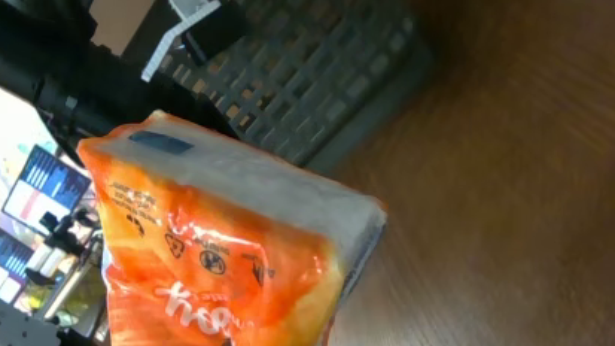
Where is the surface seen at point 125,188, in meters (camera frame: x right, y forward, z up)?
(-0.038, 0.097, -0.003)

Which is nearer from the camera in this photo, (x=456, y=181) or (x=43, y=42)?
(x=43, y=42)

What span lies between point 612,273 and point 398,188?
0.22 m

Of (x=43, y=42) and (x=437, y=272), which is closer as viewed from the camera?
(x=43, y=42)

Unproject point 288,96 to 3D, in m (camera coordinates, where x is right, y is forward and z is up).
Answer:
(-0.023, 0.549, 0.086)

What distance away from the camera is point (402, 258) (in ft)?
1.30

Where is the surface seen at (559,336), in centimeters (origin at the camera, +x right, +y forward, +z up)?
(13.0, 25.8, -8.5)

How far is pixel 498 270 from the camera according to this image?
314 mm

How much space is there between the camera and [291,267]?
0.08 metres

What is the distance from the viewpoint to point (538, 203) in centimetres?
32.3

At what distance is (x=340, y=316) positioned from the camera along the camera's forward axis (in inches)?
16.34

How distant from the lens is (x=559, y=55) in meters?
0.40

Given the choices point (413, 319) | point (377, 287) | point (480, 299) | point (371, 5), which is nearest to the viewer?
point (480, 299)

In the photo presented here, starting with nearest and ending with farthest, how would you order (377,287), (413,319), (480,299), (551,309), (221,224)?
(221,224), (551,309), (480,299), (413,319), (377,287)

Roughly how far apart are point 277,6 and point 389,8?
0.12 meters

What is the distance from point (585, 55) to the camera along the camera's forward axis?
14.67 inches

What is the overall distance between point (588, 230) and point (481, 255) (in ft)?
0.23

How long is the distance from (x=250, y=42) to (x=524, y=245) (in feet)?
1.10

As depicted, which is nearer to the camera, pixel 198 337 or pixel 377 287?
pixel 198 337

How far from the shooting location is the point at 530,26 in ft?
1.49

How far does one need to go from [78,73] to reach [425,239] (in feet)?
0.92

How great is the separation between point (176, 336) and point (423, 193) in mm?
348

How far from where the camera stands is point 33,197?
2.56m
